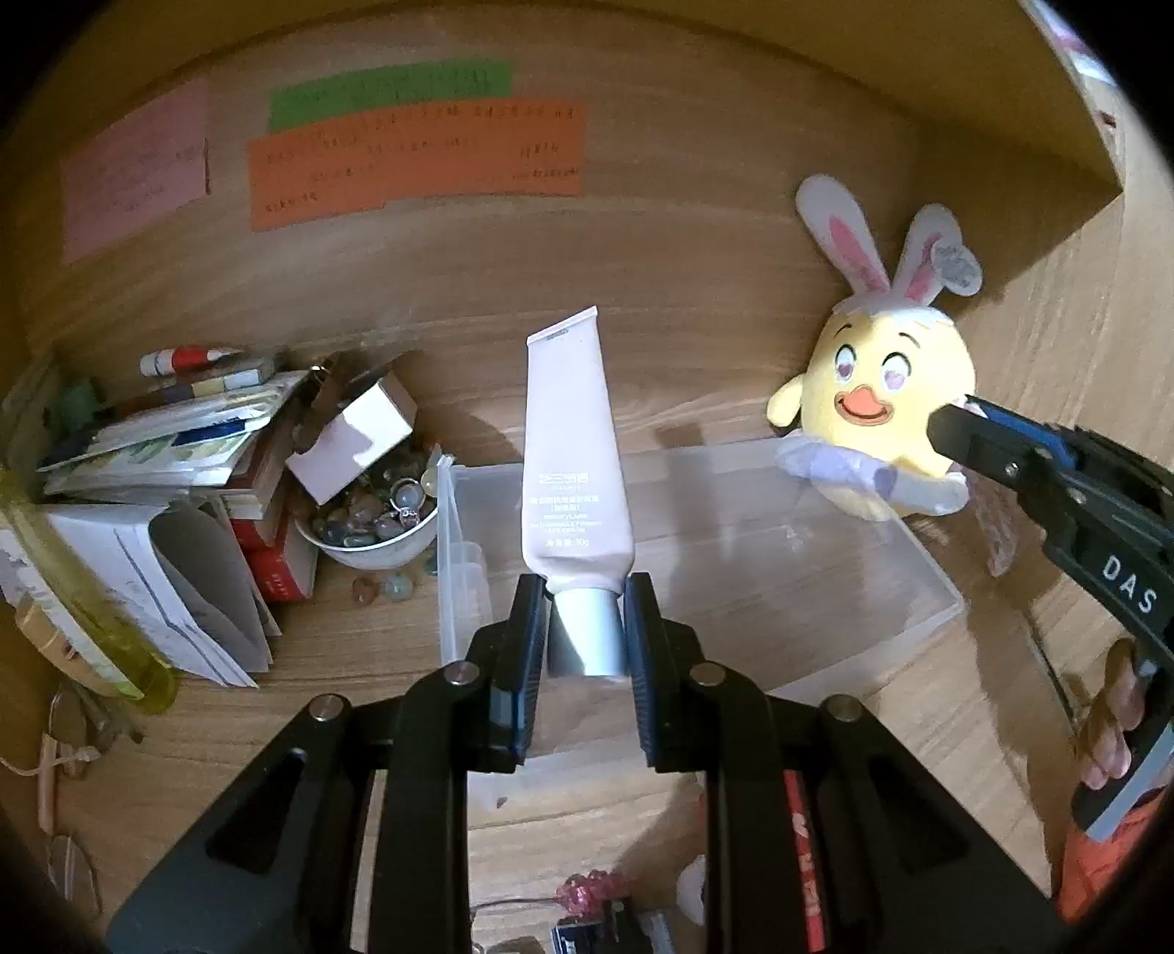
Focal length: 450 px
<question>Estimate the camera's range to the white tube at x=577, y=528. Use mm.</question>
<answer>Roughly 130 mm.</answer>
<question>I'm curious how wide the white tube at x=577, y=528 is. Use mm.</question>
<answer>31 mm wide.</answer>
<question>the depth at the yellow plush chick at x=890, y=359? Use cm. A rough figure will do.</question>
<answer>It's 26 cm away.</answer>
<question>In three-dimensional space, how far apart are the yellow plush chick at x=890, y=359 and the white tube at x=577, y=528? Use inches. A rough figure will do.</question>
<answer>It's about 11 in.</answer>
